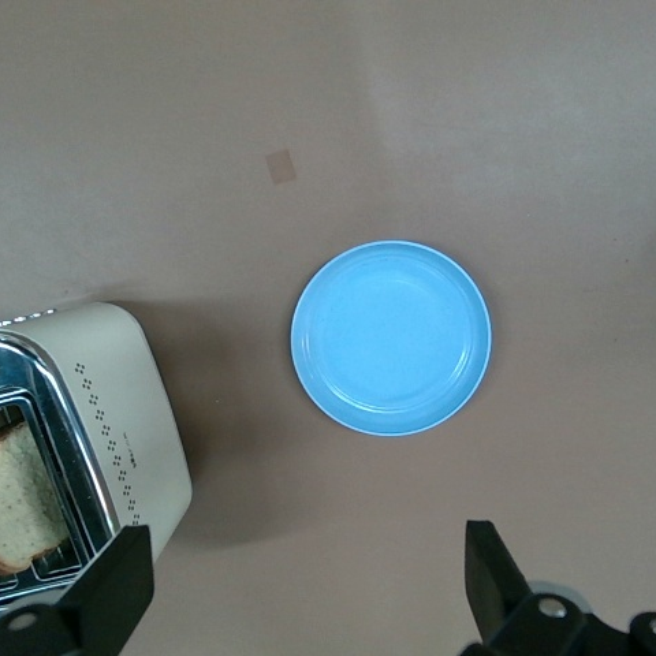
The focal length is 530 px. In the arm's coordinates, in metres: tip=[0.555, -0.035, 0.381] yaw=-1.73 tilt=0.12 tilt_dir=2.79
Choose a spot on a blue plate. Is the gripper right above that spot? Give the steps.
Blue plate: at (391, 321)
Where the gripper would land: (343, 319)
Gap right in the picture ≈ 0.048 m
Gap up in the picture ≈ -0.003 m
Picture right, in the arm's axes = (cos(yaw), sin(yaw)) = (cos(-1.73), sin(-1.73)) = (-0.159, -0.987)
Picture up, in the arm's axes = (-sin(yaw), cos(yaw)) = (0.987, -0.159)
Move = gap right * picture right + gap up * picture up = 0.048 * (-0.159, -0.987) + (-0.003) * (0.987, -0.159) = (-0.011, -0.047) m
Goal = tip + move = (0.555, -0.035) + (-0.011, -0.047) = (0.544, -0.082) m
Length of the move = sqrt((-0.011)^2 + (-0.047)^2) = 0.048 m
Lined up (within 0.02 m)? 0.048 >= 0.02, so no
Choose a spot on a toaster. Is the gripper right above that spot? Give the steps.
Toaster: at (70, 372)
Where the gripper would land: (343, 319)
Gap right in the picture ≈ -0.200 m
Gap up in the picture ≈ -0.009 m
Picture right, in the arm's axes = (cos(yaw), sin(yaw)) = (cos(-1.73), sin(-1.73)) = (-0.159, -0.987)
Picture up, in the arm's axes = (-sin(yaw), cos(yaw)) = (0.987, -0.159)
Move = gap right * picture right + gap up * picture up = -0.200 * (-0.159, -0.987) + (-0.009) * (0.987, -0.159) = (0.023, 0.199) m
Goal = tip + move = (0.555, -0.035) + (0.023, 0.199) = (0.578, 0.164) m
Length of the move = sqrt(0.023^2 + 0.199^2) = 0.200 m
Lined up (within 0.02 m)? 0.200 >= 0.02, so no
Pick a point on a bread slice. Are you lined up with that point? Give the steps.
Bread slice: at (8, 520)
Where the gripper would land: (343, 319)
Gap right in the picture ≈ -0.234 m
Gap up in the picture ≈ -0.104 m
Picture right, in the arm's axes = (cos(yaw), sin(yaw)) = (cos(-1.73), sin(-1.73)) = (-0.159, -0.987)
Picture up, in the arm's axes = (-sin(yaw), cos(yaw)) = (0.987, -0.159)
Move = gap right * picture right + gap up * picture up = -0.234 * (-0.159, -0.987) + (-0.104) * (0.987, -0.159) = (-0.065, 0.247) m
Goal = tip + move = (0.555, -0.035) + (-0.065, 0.247) = (0.490, 0.212) m
Length of the move = sqrt((-0.065)^2 + 0.247^2) = 0.255 m
Lined up (within 0.02 m)? 0.255 >= 0.02, so no
